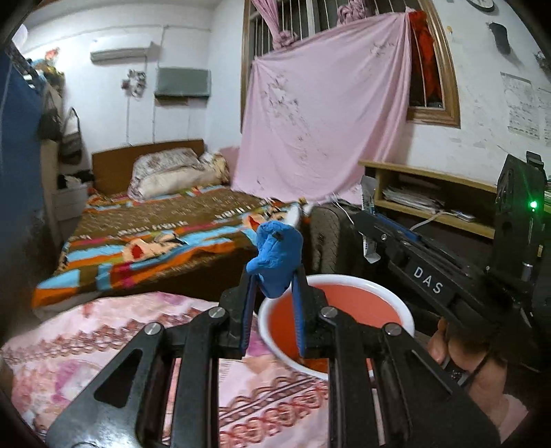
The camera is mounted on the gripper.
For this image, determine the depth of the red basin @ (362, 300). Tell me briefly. Measured from the camera, the red basin @ (362, 300) is 415 mm away.
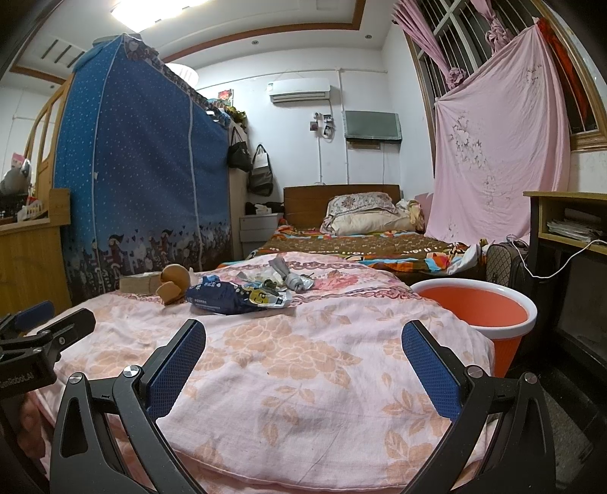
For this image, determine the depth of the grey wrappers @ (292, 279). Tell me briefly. Measured from the camera, the grey wrappers @ (292, 279) is 350 mm away.
